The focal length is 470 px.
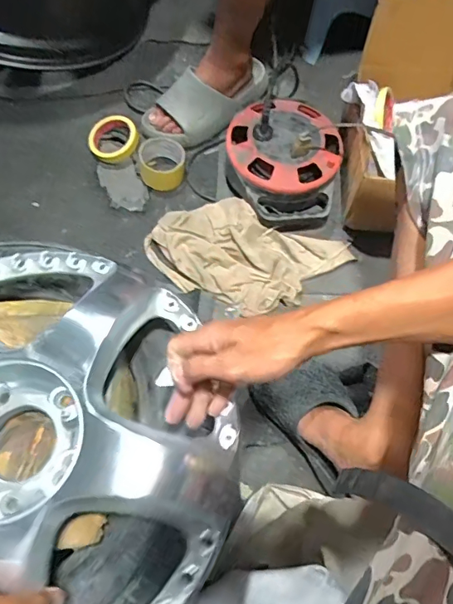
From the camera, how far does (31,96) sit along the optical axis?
985 millimetres

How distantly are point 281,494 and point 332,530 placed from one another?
0.10m

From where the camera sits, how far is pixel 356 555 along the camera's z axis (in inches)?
21.11

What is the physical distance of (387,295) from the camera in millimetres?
371

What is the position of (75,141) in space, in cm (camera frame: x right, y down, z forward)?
(-30.8, -32.6, 96.1)

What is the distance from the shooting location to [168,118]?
0.91 meters

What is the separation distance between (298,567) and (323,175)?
0.59 m

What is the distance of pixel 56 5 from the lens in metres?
0.94

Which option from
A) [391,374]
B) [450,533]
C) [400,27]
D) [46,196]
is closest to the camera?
[450,533]

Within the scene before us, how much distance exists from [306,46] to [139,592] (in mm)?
1020

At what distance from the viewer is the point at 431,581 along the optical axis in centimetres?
26.8

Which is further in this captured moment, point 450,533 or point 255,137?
point 255,137

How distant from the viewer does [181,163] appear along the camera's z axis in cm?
85.6

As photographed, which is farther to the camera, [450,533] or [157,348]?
[157,348]

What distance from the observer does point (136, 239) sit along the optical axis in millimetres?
856

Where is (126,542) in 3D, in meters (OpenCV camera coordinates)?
(-0.104, 0.249, 0.491)

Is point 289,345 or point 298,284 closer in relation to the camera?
point 289,345

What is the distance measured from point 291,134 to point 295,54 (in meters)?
0.33

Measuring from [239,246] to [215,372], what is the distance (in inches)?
16.60

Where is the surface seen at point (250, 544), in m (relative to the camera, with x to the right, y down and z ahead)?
(0.028, 0.291, 0.568)

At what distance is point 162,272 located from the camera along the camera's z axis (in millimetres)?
806

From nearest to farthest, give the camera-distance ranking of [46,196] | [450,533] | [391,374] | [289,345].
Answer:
[450,533]
[289,345]
[391,374]
[46,196]

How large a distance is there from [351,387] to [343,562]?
0.25 meters
